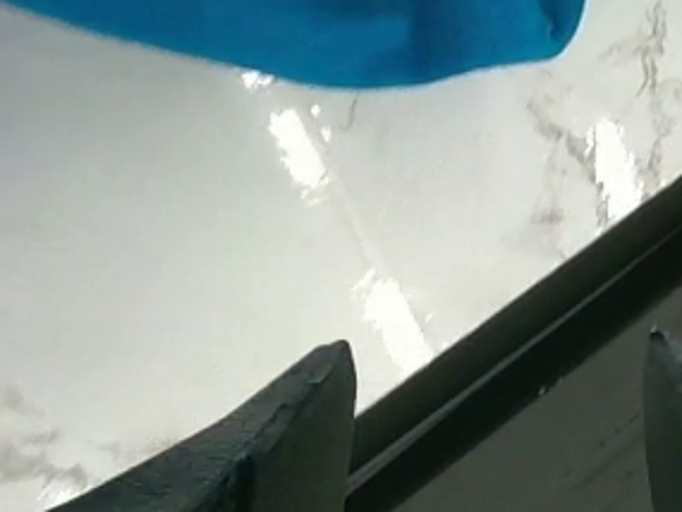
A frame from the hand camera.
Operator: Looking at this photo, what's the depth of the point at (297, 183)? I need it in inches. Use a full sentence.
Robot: The estimated depth of the point at (297, 183) from the camera is 8.6in.
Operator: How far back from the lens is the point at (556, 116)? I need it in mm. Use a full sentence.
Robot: The z-distance from the camera to the point at (556, 116) is 245mm.
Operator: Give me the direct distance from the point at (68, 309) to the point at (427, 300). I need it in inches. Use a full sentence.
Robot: The point at (427, 300) lies at a distance from the point at (68, 309) of about 3.5in.
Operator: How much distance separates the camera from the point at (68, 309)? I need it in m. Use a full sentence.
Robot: In camera coordinates, the point at (68, 309) has a depth of 0.209m.
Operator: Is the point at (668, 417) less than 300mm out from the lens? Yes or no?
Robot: yes
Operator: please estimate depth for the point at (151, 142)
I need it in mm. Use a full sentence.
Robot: Seen from the camera, the point at (151, 142) lies at a depth of 201mm.
